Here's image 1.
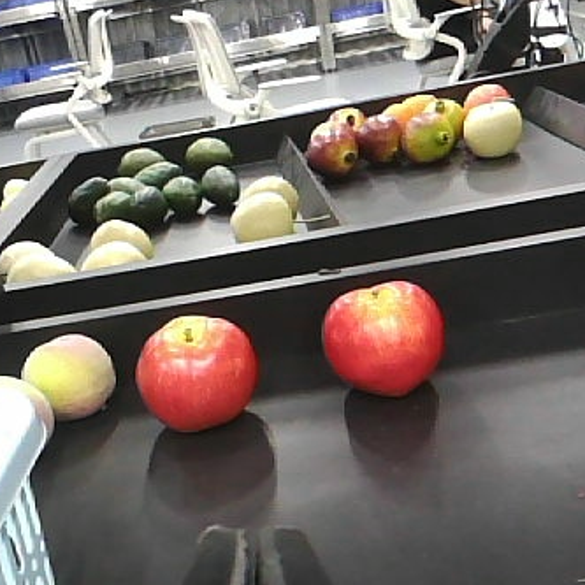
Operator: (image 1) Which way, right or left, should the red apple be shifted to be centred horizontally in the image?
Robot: left
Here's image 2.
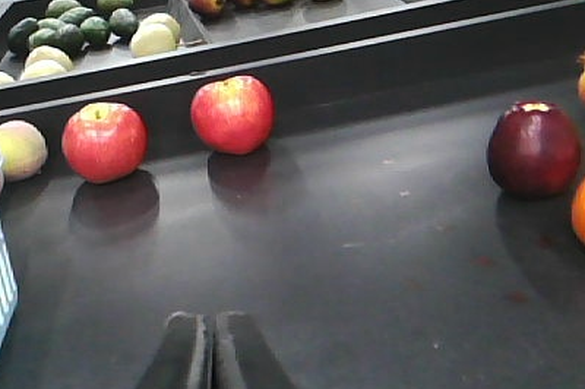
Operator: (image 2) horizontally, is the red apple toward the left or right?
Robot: left
